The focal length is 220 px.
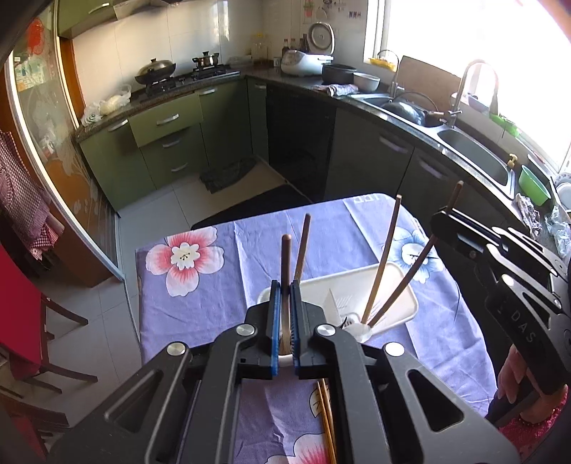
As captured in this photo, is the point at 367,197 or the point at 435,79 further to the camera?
the point at 435,79

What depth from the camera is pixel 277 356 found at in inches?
2.82

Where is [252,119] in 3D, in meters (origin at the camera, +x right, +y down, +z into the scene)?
(-0.242, -0.887, 1.533)

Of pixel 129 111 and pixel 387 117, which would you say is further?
pixel 129 111

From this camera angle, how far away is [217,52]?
4.652 feet

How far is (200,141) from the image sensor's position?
1.456 meters

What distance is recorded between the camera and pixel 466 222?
110mm

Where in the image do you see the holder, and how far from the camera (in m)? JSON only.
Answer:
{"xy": [400, 307], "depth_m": 0.175}

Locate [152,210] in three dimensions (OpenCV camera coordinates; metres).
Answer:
(-1.023, -0.184, 1.492)

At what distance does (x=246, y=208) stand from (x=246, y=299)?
1.214 m

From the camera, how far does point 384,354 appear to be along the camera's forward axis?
2.51 inches

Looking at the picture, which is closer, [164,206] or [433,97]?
[433,97]

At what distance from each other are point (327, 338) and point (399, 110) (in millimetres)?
1063

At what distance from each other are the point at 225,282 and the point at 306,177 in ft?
3.571

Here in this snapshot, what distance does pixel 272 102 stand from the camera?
46.99 inches

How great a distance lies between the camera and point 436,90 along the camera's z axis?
751mm

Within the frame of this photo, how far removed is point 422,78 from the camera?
78.8cm

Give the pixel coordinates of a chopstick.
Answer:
(286, 282)

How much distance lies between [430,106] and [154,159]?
1.763m
